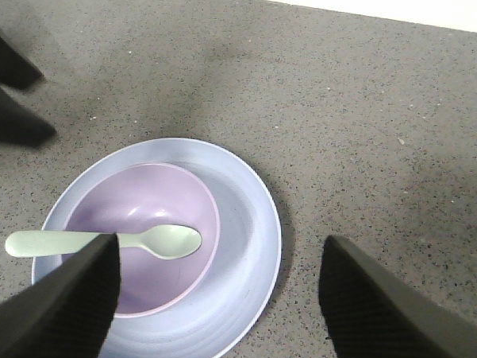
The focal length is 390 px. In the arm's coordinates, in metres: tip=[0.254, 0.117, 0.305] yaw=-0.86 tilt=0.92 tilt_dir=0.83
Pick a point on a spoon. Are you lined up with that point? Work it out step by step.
Spoon: at (167, 241)
Going straight down, the gripper lands at: (262, 348)
Gap right in the picture ≈ -0.081 m
Gap up in the picture ≈ 0.087 m
Picture right, in the arm's axes = (cos(yaw), sin(yaw)) = (cos(-0.86), sin(-0.86)) = (0.652, -0.758)
Picture up, in the arm's axes = (-sin(yaw), cos(yaw)) = (0.758, 0.652)
Move = gap right × picture right + gap up × picture up = -0.081 × (0.652, -0.758) + 0.087 × (0.758, 0.652) = (0.013, 0.118) m
Target = tip + move = (0.254, 0.117) + (0.013, 0.118) = (0.267, 0.235) m
Distance to move = √(0.013² + 0.118²) = 0.119 m
Lined up (within 0.02 m)? 0.119 ≥ 0.02, so no
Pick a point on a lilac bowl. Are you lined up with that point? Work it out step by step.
Lilac bowl: at (144, 196)
Going straight down, the gripper lands at: (262, 348)
Gap right in the picture ≈ -0.106 m
Gap up in the picture ≈ 0.131 m
Picture right, in the arm's axes = (cos(yaw), sin(yaw)) = (cos(-0.86), sin(-0.86)) = (0.652, -0.758)
Picture up, in the arm's axes = (-sin(yaw), cos(yaw)) = (0.758, 0.652)
Move = gap right × picture right + gap up × picture up = -0.106 × (0.652, -0.758) + 0.131 × (0.758, 0.652) = (0.030, 0.166) m
Target = tip + move = (0.254, 0.117) + (0.030, 0.166) = (0.284, 0.283) m
Distance to move = √(0.030² + 0.166²) = 0.169 m
Lined up (within 0.02 m)? 0.169 ≥ 0.02, so no
